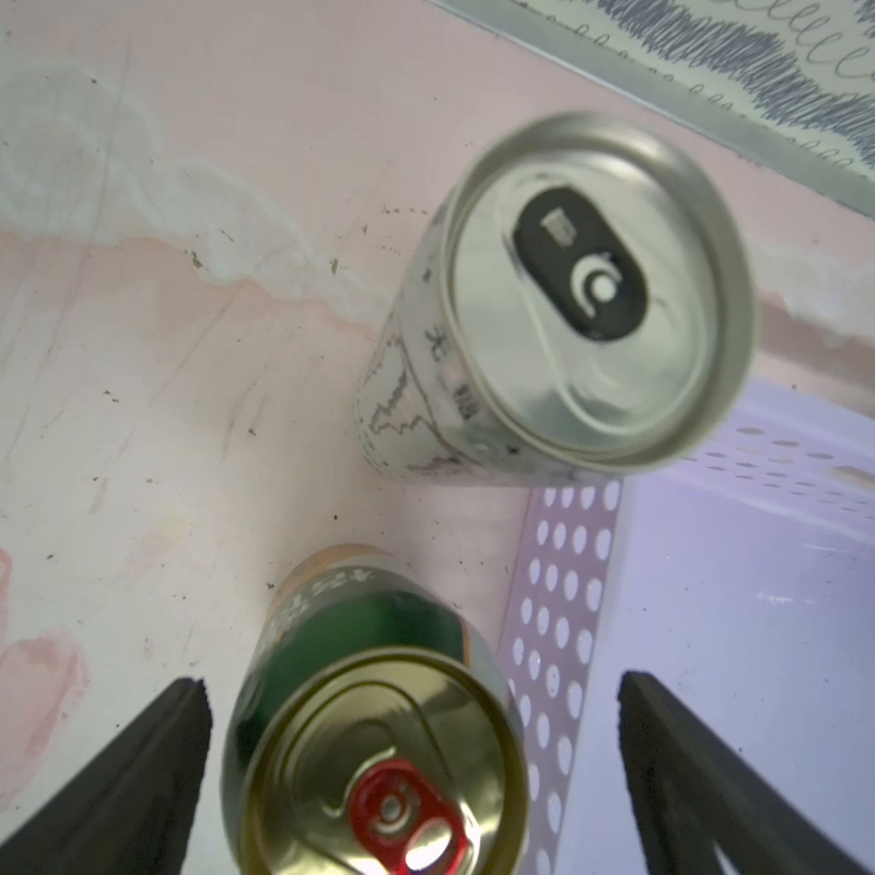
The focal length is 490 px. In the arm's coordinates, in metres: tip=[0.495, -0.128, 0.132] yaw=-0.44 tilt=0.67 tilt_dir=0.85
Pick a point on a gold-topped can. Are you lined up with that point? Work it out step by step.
Gold-topped can: pixel (374, 764)
Going straight down, the gripper lands at: (413, 704)
Gap right in the image ≈ -0.008 m
Gap up in the image ≈ -0.008 m
Image right, in the arm's axes = (cos(yaw), sin(yaw)) = (cos(-0.44), sin(-0.44)) = (0.905, -0.426)
Image up, in the arm's axes = (-sin(yaw), cos(yaw)) = (0.426, 0.905)
Move = gap right × image right + gap up × image up = -0.008 × (0.905, -0.426) + (-0.008) × (0.426, 0.905) = (-0.011, -0.004) m
New position = tip + move = (0.495, -0.128) + (-0.011, -0.004) = (0.484, -0.132) m
Length of the move = √((-0.011)² + (-0.004)²) = 0.012 m
Lined up (within 0.02 m)? 0.012 < 0.02, so yes
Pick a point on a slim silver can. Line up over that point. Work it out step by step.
Slim silver can: pixel (593, 294)
Going straight down, the gripper lands at: (413, 704)
Gap right in the image ≈ 0.021 m
Gap up in the image ≈ 0.065 m
Image right, in the arm's axes = (cos(yaw), sin(yaw)) = (cos(-0.44), sin(-0.44)) = (0.905, -0.426)
Image up, in the arm's axes = (-sin(yaw), cos(yaw)) = (0.426, 0.905)
Move = gap right × image right + gap up × image up = 0.021 × (0.905, -0.426) + 0.065 × (0.426, 0.905) = (0.047, 0.050) m
New position = tip + move = (0.495, -0.128) + (0.047, 0.050) = (0.542, -0.078) m
Length of the move = √(0.047² + 0.050²) = 0.069 m
Lined up already (within 0.02 m)? 0.069 ≥ 0.02, so no
